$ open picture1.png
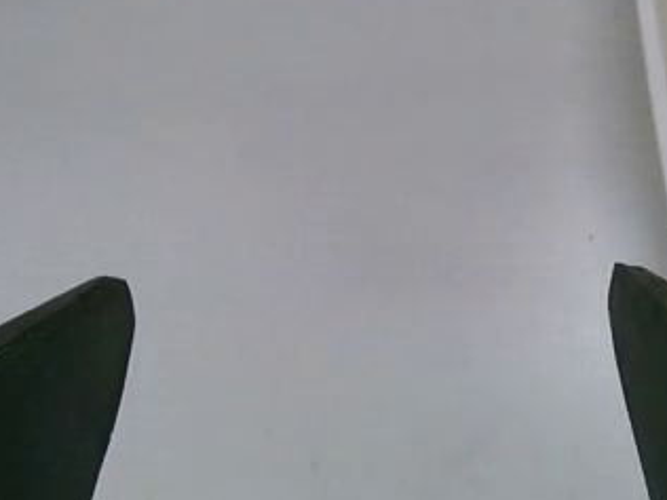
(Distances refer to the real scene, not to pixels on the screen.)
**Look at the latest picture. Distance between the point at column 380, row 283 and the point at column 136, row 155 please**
~8.3 inches

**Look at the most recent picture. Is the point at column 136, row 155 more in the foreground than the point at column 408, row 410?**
no

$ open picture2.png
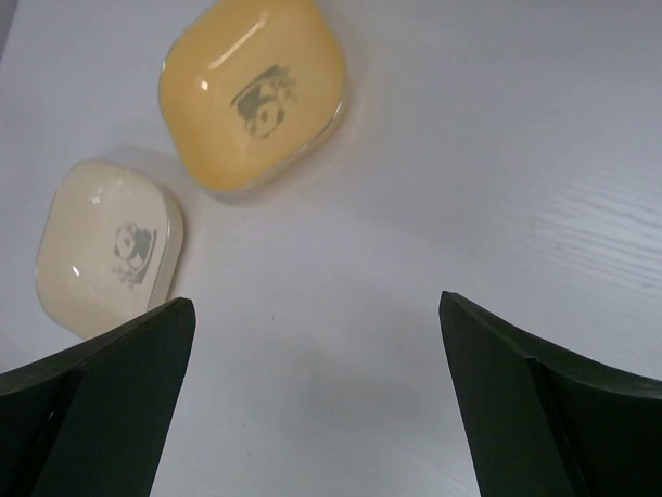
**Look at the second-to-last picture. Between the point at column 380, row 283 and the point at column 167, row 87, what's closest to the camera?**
Going with the point at column 380, row 283.

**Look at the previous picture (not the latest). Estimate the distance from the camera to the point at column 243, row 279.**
21.0 inches or so.

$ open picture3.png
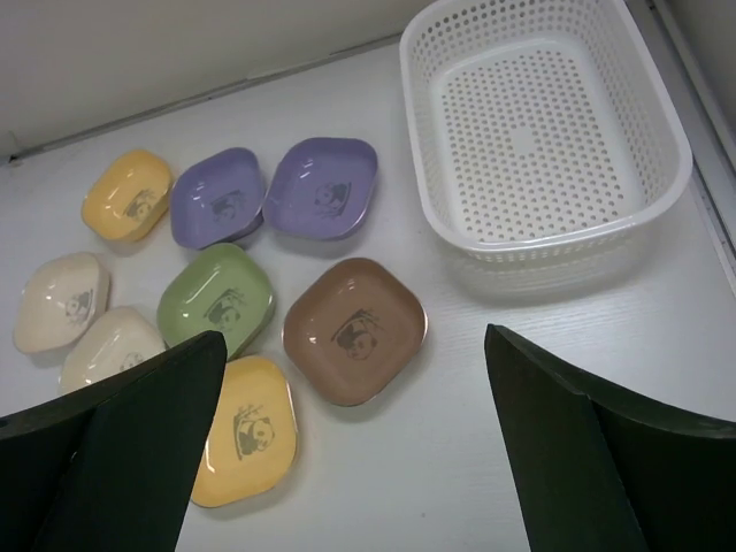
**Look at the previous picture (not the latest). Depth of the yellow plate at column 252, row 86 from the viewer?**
13.3 inches.

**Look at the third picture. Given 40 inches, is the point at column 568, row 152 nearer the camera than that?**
yes

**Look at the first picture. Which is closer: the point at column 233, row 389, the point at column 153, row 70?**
The point at column 233, row 389 sits closer.

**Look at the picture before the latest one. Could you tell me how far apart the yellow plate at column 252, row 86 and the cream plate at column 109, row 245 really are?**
Around 7.6 inches.

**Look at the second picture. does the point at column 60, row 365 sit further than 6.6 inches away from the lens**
no

